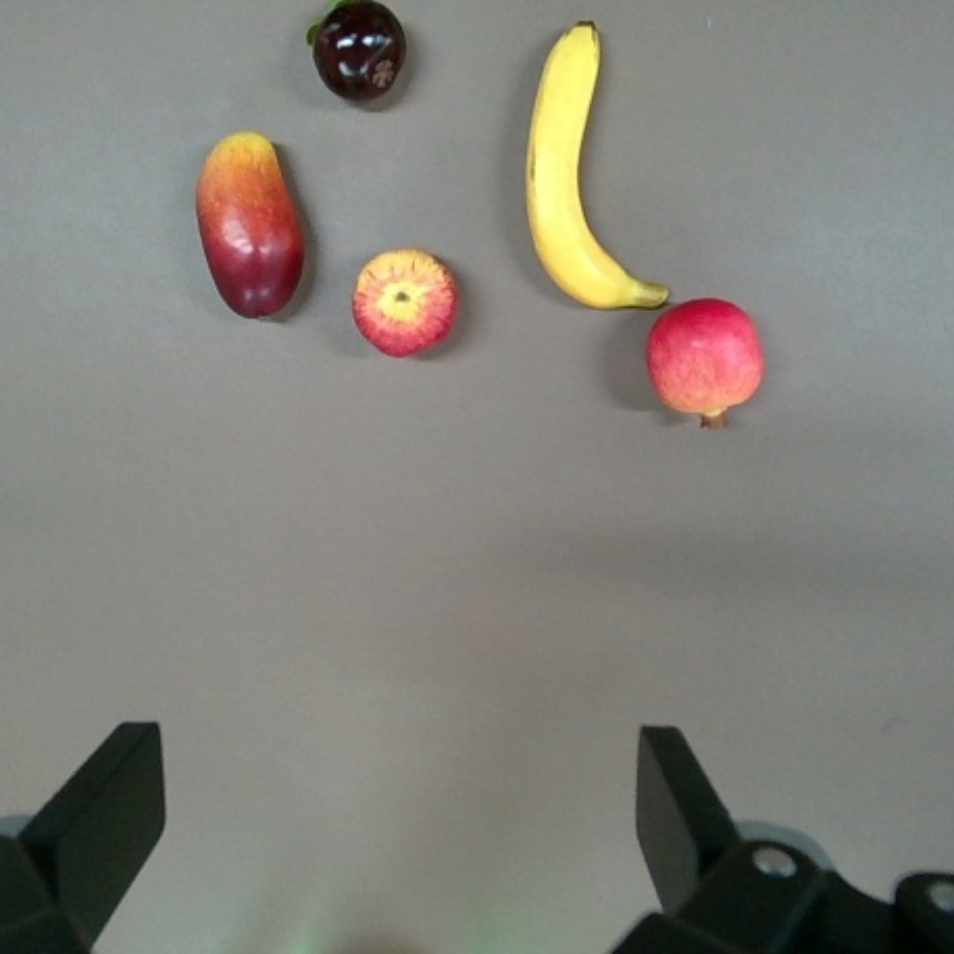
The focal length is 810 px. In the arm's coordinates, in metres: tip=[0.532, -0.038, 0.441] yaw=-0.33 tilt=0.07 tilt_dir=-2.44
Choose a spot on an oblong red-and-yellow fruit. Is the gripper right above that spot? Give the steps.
Oblong red-and-yellow fruit: at (250, 230)
Going straight down, the gripper lands at: (459, 455)
Error right in the picture ≈ -0.133 m
Error up in the picture ≈ 0.160 m
Picture right, in the arm's axes = (cos(yaw), sin(yaw)) = (cos(-0.33), sin(-0.33)) = (0.946, -0.324)
Picture up, in the arm's axes = (-sin(yaw), cos(yaw)) = (0.324, 0.946)
Move = error right × picture right + error up × picture up = -0.133 × (0.946, -0.324) + 0.160 × (0.324, 0.946) = (-0.074, 0.194) m
Goal = tip + move = (0.532, -0.038) + (-0.074, 0.194) = (0.458, 0.156) m
Distance to move = √((-0.074)² + 0.194²) = 0.208 m
Lined up (within 0.02 m)? 0.208 ≥ 0.02, so no
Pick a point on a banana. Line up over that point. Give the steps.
Banana: at (575, 261)
Going straight down, the gripper lands at: (459, 455)
Error right in the picture ≈ 0.081 m
Error up in the picture ≈ 0.137 m
Picture right, in the arm's axes = (cos(yaw), sin(yaw)) = (cos(-0.33), sin(-0.33)) = (0.946, -0.324)
Picture up, in the arm's axes = (-sin(yaw), cos(yaw)) = (0.324, 0.946)
Move = error right × picture right + error up × picture up = 0.081 × (0.946, -0.324) + 0.137 × (0.324, 0.946) = (0.121, 0.103) m
Goal = tip + move = (0.532, -0.038) + (0.121, 0.103) = (0.653, 0.065) m
Distance to move = √(0.121² + 0.103²) = 0.159 m
Lined up already (within 0.02 m)? 0.159 ≥ 0.02, so no
